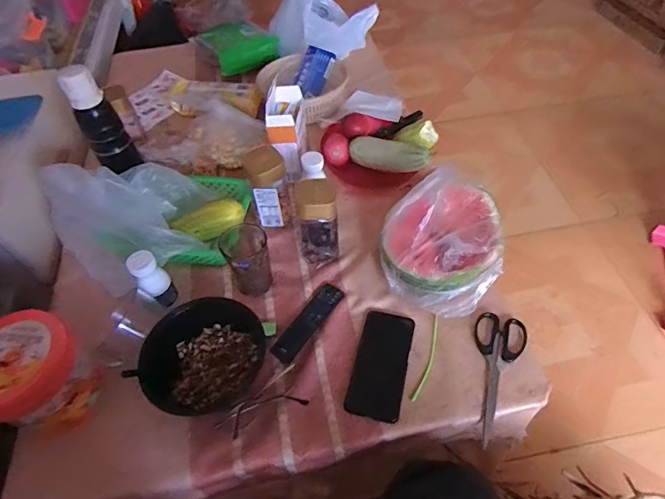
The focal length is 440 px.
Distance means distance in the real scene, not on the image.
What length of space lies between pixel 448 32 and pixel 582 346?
5.892 ft

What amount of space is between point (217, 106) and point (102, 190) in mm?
319

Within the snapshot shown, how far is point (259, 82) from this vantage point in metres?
1.001

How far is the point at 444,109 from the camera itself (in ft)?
5.548

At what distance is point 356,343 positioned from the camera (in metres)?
0.673

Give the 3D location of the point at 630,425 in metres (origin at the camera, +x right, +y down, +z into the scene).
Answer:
(0.661, 0.391, 0.970)

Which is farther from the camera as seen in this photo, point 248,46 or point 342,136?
point 248,46

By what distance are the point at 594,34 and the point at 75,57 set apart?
202.9 centimetres

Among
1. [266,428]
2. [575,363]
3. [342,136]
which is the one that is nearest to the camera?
[266,428]

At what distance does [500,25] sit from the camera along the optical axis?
2.336m

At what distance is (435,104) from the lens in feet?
5.620

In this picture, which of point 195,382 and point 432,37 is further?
point 432,37

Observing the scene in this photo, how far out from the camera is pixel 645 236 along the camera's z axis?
50.90 inches

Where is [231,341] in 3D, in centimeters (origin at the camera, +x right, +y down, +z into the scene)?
(-14.8, 13.6, 64.8)

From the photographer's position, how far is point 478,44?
2.112 m

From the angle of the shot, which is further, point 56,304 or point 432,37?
point 432,37

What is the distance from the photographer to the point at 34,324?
564mm

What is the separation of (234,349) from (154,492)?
0.202 meters

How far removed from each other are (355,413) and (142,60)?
1.132 m

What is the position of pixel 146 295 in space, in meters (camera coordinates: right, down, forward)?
(-0.281, 0.069, 0.667)

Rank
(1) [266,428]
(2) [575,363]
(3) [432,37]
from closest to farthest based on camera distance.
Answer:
1. (1) [266,428]
2. (2) [575,363]
3. (3) [432,37]

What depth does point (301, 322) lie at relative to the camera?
67.8cm

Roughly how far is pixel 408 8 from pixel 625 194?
62.39 inches
